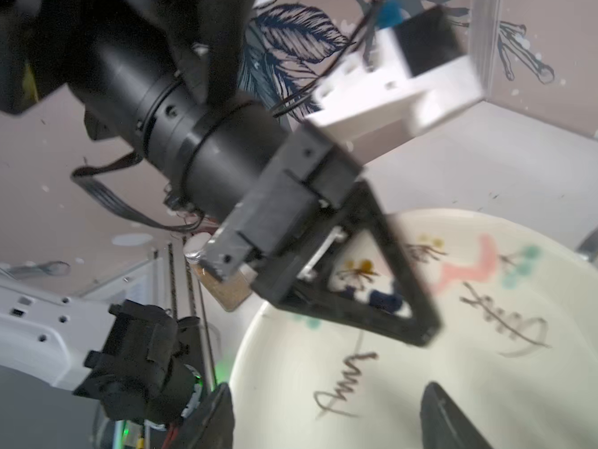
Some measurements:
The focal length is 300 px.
> In order to align with the cream plate at x=552, y=364, should the arm translate left or right?
Right
> How much farther forward along the tool axis is the cream plate at x=552, y=364 than the fingertips?
3.4 centimetres
